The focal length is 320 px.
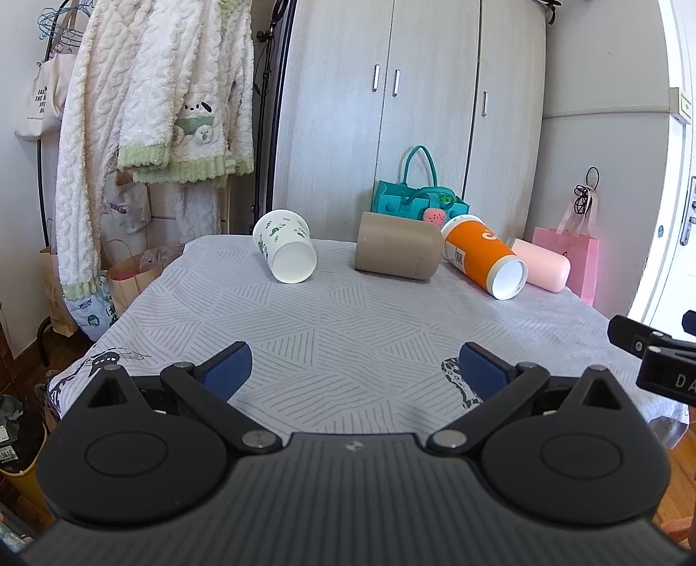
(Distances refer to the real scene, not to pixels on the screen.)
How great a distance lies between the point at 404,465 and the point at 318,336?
0.705ft

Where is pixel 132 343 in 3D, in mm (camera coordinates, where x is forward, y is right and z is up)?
(201, -167, -56)

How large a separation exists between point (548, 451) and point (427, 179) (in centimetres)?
111.3

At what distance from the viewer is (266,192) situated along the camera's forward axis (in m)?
1.03

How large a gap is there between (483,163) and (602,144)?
1.546 feet

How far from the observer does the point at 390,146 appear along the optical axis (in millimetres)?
1035

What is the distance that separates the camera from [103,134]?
61.0 cm

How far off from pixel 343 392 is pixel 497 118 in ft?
3.95

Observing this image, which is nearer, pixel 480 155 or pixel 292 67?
pixel 292 67

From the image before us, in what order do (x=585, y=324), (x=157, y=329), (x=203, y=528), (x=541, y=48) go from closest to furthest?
(x=203, y=528), (x=157, y=329), (x=585, y=324), (x=541, y=48)

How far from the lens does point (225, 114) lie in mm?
763

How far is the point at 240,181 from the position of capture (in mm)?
1186

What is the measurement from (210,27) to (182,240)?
0.68 meters

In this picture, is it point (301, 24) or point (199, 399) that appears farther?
point (301, 24)

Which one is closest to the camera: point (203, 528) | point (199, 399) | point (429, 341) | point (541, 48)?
point (203, 528)

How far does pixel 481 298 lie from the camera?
0.38 metres

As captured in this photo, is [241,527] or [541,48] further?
[541,48]

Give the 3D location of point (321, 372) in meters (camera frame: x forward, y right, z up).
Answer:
(0.218, -0.021, -0.072)

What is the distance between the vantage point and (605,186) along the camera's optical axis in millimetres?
787

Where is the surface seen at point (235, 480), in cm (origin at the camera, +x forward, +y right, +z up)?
(4.6, -2.1, -3.8)

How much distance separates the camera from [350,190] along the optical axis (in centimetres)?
106.7

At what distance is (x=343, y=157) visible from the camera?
1024 mm

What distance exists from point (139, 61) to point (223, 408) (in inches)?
29.00
